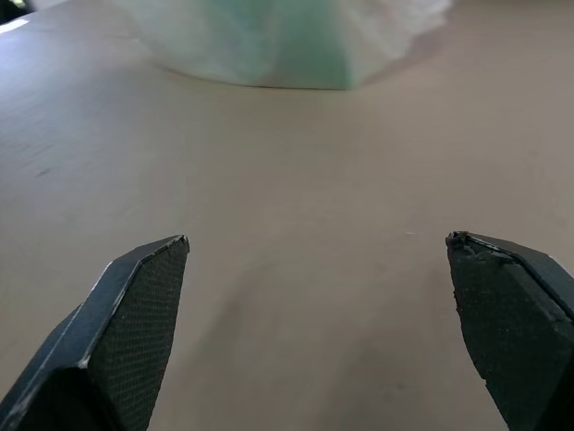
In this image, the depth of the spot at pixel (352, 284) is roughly 12.7 cm.
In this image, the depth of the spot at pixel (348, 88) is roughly 23.7 cm.
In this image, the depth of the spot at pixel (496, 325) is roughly 7.6 cm.
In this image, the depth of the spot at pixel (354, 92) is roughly 23.2 cm.
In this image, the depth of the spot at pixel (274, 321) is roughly 12.4 cm.
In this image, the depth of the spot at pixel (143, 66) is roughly 33.7 cm.
